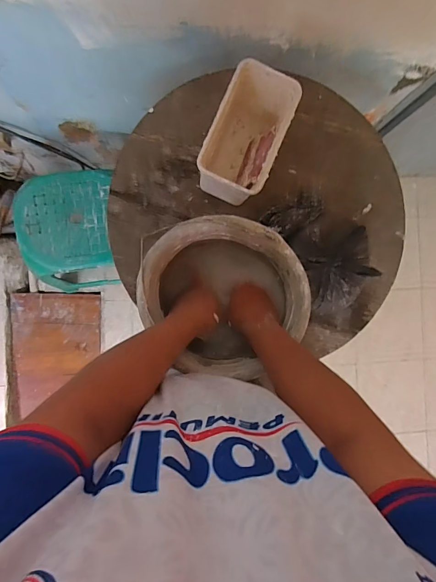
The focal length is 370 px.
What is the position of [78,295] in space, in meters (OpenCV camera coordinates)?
(-0.526, 0.016, 1.374)

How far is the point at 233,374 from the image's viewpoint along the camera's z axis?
1.771ft

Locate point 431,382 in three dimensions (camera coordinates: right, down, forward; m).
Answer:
(0.914, 0.391, 1.561)

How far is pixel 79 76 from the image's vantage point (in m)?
0.821

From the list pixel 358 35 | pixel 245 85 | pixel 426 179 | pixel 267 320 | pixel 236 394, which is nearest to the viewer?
pixel 236 394

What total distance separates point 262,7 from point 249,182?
331 millimetres

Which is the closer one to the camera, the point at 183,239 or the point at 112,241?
the point at 183,239

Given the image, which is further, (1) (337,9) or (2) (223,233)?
(1) (337,9)

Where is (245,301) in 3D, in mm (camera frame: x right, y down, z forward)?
(44, 17, 578)

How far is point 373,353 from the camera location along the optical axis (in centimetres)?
155.7

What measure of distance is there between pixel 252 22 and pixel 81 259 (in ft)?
2.092

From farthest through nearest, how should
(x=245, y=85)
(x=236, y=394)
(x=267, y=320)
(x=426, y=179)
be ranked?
(x=426, y=179) → (x=245, y=85) → (x=267, y=320) → (x=236, y=394)

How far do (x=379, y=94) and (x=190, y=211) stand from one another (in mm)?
609

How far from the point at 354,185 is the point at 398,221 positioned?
4.64 inches

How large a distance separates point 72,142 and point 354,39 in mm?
824

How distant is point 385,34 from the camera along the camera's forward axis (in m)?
0.708

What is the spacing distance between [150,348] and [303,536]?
25.0 cm

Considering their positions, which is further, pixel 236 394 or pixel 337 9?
pixel 337 9

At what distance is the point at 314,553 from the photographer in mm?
201

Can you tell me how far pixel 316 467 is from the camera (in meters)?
0.275

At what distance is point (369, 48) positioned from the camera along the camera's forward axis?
0.746 meters

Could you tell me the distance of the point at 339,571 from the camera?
191 mm

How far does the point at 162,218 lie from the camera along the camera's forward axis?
0.690m
